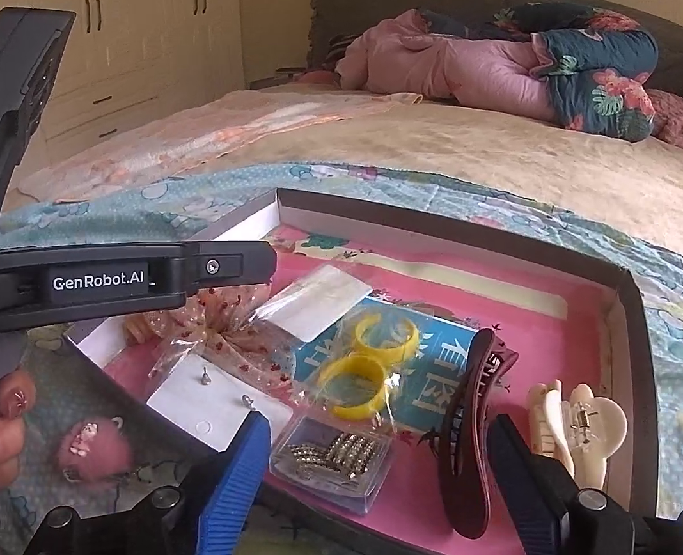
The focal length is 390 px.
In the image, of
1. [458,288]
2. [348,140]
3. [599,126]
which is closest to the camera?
[458,288]

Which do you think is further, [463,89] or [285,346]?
[463,89]

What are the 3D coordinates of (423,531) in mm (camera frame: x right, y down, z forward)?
(31, 101, 131)

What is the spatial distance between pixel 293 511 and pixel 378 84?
1.41m

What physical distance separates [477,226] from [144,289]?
23.9 centimetres

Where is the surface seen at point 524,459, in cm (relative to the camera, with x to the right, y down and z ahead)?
(4.4, 4.4, 8.1)

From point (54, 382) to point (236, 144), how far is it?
0.56 meters

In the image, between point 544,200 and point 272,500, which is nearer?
point 272,500

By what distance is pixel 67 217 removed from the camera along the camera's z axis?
17.50 inches

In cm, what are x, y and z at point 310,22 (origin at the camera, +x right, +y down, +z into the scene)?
(-23.9, -167.8, 217.3)

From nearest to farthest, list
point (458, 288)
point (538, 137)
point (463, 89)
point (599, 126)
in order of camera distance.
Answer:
point (458, 288)
point (538, 137)
point (599, 126)
point (463, 89)

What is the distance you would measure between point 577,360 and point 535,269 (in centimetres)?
8.1

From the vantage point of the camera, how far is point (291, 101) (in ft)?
3.98

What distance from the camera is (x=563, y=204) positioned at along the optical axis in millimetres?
416

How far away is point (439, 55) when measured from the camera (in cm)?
105.8

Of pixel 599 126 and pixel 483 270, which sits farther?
pixel 599 126

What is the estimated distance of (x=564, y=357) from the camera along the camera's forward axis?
0.21 metres

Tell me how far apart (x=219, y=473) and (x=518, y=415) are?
0.15 m

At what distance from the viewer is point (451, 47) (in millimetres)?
1024

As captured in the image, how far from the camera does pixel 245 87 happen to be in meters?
2.70

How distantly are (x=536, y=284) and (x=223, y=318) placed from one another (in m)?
0.21

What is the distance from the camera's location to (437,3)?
1596mm

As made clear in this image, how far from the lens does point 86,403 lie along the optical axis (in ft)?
0.63
